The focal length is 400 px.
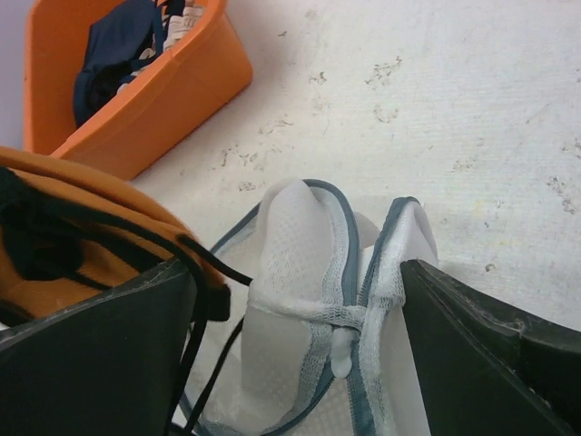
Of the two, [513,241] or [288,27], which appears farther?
[288,27]

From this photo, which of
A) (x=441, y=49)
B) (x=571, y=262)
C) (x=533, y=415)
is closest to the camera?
(x=533, y=415)

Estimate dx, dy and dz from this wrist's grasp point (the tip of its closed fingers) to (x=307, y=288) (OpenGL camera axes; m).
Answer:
(0.004, -0.010, -0.006)

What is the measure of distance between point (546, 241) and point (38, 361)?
0.920 ft

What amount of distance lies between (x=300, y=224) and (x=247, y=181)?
23.8cm

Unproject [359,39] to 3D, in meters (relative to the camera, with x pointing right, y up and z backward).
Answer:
(0.070, 0.180, -0.394)

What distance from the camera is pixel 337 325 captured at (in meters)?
0.151

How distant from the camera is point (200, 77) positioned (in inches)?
15.58

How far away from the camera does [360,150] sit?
34.8 centimetres

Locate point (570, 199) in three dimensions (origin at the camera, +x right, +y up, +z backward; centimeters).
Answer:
(18.6, 1.2, -25.2)

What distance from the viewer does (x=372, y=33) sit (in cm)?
38.8

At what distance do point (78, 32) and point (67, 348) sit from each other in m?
0.701

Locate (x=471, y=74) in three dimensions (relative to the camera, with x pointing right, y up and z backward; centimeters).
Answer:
(15.0, 11.8, -31.9)

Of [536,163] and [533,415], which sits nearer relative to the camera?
[533,415]

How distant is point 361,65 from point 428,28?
0.068 meters

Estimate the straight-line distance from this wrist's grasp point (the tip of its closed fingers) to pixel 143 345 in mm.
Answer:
62

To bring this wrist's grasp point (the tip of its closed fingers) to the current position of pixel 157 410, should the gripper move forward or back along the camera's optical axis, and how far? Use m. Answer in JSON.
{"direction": "back", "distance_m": 0.035}

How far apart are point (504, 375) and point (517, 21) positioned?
0.342 m

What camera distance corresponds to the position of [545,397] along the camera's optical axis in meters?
0.060

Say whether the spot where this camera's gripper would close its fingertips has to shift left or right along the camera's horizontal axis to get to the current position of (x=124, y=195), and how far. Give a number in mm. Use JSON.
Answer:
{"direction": "left", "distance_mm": 68}

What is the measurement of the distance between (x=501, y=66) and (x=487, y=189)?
10.7cm

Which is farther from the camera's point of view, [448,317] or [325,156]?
[325,156]

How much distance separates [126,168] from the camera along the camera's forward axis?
0.466 meters

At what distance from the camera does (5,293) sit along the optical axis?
18.9cm

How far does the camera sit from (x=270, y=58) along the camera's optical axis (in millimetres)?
452

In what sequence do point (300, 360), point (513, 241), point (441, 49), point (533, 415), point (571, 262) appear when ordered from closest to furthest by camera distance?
1. point (533, 415)
2. point (300, 360)
3. point (571, 262)
4. point (513, 241)
5. point (441, 49)

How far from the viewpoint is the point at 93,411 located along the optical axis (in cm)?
8.0
